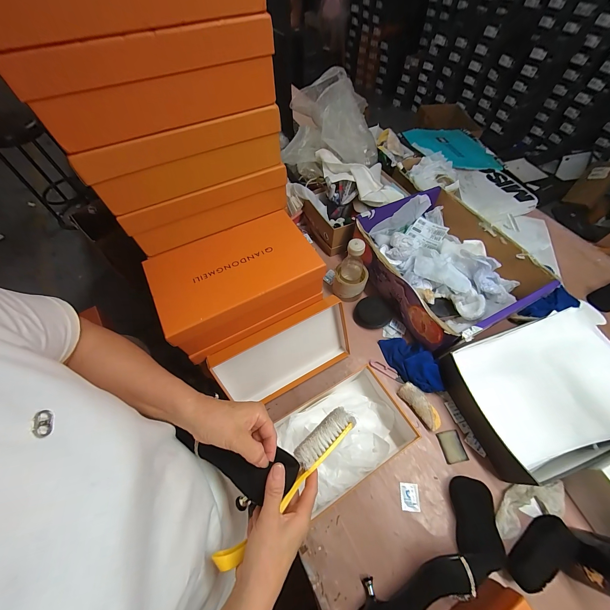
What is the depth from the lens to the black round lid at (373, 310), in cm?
69.9
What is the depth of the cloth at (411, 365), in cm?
61.3
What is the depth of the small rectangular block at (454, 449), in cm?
54.5
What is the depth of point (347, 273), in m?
0.635
